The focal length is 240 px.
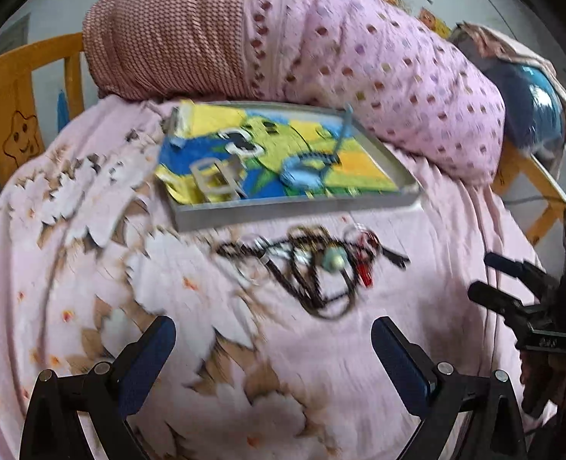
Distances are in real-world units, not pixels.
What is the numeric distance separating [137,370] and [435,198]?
480 mm

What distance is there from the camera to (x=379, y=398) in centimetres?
13.4

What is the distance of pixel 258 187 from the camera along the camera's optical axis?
274 millimetres

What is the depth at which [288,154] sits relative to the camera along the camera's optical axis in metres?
0.338

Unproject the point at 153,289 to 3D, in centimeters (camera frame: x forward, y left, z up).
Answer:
(15.6, 9.9, -4.4)

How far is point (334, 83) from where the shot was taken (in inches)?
14.69

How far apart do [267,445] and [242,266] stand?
14.1cm

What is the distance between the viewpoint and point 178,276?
171 mm

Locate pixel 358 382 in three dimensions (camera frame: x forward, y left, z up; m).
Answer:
(0.143, -0.058, -0.113)

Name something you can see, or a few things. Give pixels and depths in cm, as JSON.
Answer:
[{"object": "grey tray", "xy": [297, 210], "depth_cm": 24.4}]

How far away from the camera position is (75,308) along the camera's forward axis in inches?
4.70

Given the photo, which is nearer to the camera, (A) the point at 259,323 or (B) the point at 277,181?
(A) the point at 259,323

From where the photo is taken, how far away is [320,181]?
287 mm

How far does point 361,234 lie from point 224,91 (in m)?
0.383

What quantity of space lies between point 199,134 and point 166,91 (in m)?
0.192

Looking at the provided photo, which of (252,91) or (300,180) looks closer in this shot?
(300,180)

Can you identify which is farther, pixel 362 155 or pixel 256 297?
pixel 362 155

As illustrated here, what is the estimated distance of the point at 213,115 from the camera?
345mm
